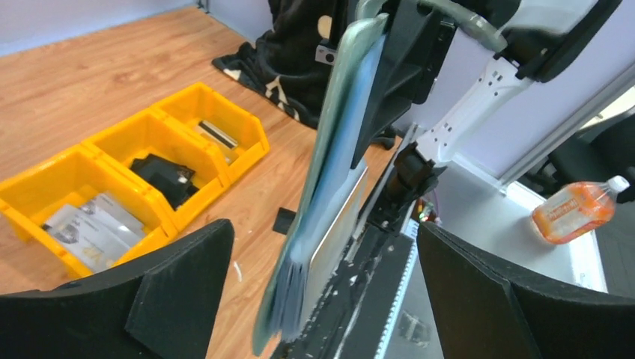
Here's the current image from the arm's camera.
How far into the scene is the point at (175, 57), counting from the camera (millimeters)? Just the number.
750

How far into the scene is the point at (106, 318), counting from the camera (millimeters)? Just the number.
65

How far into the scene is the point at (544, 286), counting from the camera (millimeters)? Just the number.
73

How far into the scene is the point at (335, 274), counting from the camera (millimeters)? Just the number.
545

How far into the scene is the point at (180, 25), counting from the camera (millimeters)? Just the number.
836

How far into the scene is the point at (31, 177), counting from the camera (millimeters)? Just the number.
403

